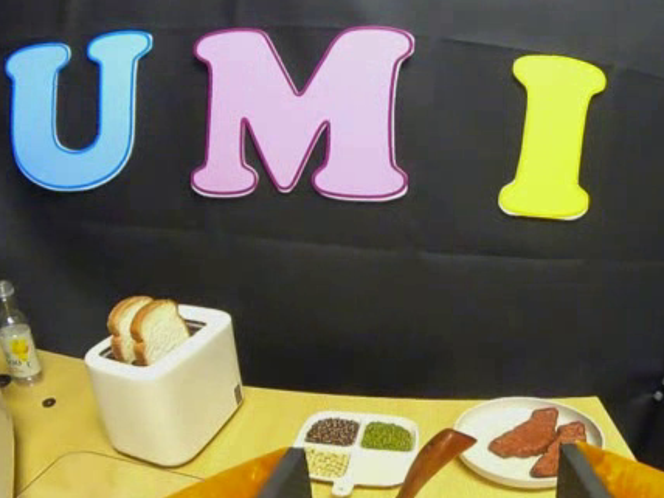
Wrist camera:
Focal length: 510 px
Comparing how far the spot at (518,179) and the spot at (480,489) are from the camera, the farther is the spot at (518,179).
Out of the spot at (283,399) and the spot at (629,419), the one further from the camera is the spot at (629,419).
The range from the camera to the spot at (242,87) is 76.0 centimetres.
